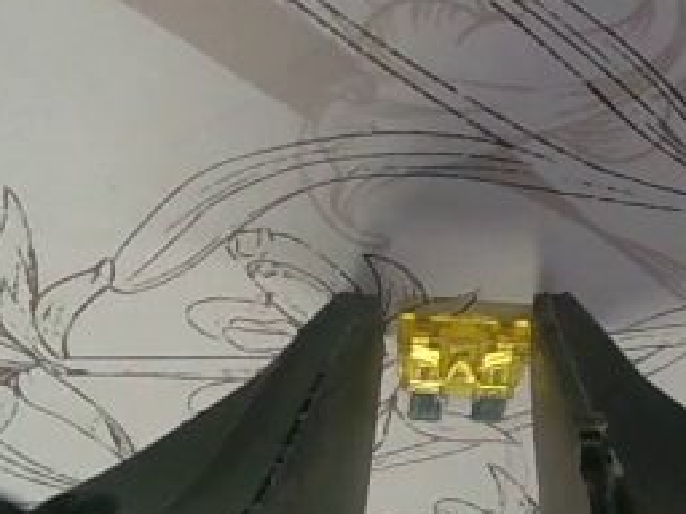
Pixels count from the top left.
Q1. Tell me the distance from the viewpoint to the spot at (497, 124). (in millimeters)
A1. Approximately 135 mm.

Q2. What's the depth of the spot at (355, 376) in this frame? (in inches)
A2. 4.6 in or so.

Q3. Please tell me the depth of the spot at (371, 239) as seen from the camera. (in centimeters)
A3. Looks like 14.6 cm.

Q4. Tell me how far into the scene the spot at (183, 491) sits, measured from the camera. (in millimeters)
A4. It's about 81 mm away.

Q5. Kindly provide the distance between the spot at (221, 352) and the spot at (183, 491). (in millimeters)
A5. 79 mm or so.

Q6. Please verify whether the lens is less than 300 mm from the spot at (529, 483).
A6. Yep.

